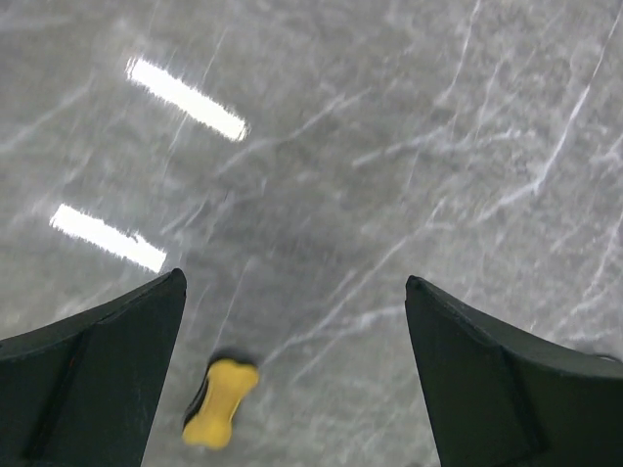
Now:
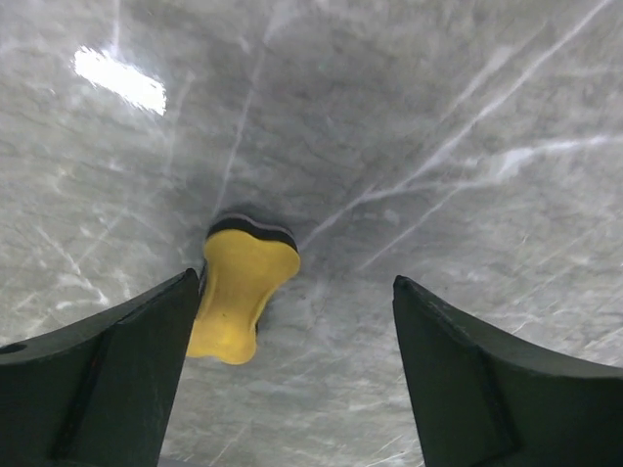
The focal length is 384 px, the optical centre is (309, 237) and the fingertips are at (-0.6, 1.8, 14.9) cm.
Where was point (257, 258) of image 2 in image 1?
[235, 377]
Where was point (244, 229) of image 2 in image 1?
[230, 359]
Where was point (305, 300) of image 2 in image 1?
[260, 404]
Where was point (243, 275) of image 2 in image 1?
[226, 388]
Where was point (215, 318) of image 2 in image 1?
[207, 416]
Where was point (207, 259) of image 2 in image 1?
[208, 377]
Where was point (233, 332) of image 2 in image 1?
[217, 424]
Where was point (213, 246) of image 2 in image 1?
[213, 370]
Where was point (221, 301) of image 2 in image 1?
[212, 404]
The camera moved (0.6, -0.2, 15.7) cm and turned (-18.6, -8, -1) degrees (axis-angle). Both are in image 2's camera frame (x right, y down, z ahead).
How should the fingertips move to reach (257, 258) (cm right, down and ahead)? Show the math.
Same point in image 1: (235, 377)
Lens distortion: small
Corrected for the turn = (235, 377) rotated by (18.6, 8, 1) degrees = (291, 245)
Parallax in x = 291 - 257 = 34 px
Pixels from centre = 291 - 309 = -18 px
Depth = (focal length * move right - pixels from centre * move ahead) / parallax = (384 * 0.6 - (-18) * 15.7) / 34 = (230.4 - (-282.6)) / 34 = 513 / 34 = 15.1 cm
Right of the camera = (x - centre x) * depth / focal length = (257 - 309) * 15.1 / 384 = -2.0 cm
Down from the camera = (y - centre y) * depth / focal length = (258 - 237) * 15.1 / 384 = 0.8 cm
From the fingertips = (right, down, depth) - fingertips = (-2.0, 0.8, 15.1) - (-0.6, 1.8, 14.9) = (-1.4, -1.0, 0.2) cm
Would the fingertips close on that exact spot? maybe
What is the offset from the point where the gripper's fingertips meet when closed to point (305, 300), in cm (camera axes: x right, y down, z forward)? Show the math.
Same point in image 1: (260, 404)
Lens distortion: small
Corrected for the turn = (260, 404) rotated by (18.6, 8, 1) degrees = (314, 269)
Parallax in y = 269 - 300 = -31 px
Pixels from centre = 269 - 237 = 32 px
Depth = (focal length * move down - pixels from centre * move ahead) / parallax = (384 * (-0.2) - 32 * 15.7) / (-31) = (-76.8 - 502.4) / (-31) = -579.2 / (-31) = 18.7 cm
Right of the camera = (x - centre x) * depth / focal length = (305 - 309) * 18.7 / 384 = -0.2 cm
Down from the camera = (y - centre y) * depth / focal length = (300 - 237) * 18.7 / 384 = 3.1 cm
From the fingertips = (right, down, depth) - fingertips = (-0.2, 3.1, 18.7) - (-0.6, 1.8, 14.9) = (0.4, 1.3, 3.8) cm
Would the fingertips close on that exact spot? no
